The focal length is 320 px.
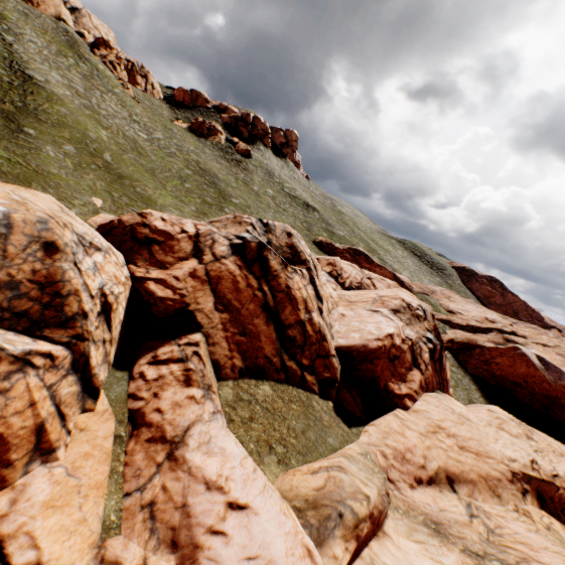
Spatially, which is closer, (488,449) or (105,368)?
(105,368)

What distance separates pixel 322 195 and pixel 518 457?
62.6 m

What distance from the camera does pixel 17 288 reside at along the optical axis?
35.1ft

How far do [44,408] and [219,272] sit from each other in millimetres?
10221

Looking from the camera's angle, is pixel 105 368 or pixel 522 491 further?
pixel 522 491

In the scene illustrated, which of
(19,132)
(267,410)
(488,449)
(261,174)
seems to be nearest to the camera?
(267,410)

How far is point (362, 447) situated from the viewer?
17.8 metres

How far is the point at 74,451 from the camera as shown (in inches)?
447

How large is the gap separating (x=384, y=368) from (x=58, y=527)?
18.9 m

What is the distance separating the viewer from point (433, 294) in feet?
182

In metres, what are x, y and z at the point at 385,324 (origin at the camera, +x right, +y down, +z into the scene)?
(7.89, 3.15, 24.47)

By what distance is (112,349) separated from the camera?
1487cm

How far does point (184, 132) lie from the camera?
5491 cm

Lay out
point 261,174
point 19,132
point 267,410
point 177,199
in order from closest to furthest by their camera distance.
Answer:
point 267,410
point 19,132
point 177,199
point 261,174

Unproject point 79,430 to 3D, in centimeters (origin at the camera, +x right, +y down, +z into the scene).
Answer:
(-717, 519, 1189)

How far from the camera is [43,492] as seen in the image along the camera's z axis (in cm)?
1006

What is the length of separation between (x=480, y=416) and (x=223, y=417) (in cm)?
2196

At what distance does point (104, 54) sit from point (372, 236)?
58829 millimetres

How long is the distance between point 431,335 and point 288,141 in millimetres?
62748

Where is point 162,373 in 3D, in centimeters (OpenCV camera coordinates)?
(-543, 408, 1510)

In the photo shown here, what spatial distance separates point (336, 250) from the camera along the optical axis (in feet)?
156

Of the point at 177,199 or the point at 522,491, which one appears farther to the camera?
the point at 177,199

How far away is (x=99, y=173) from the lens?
27.5 metres
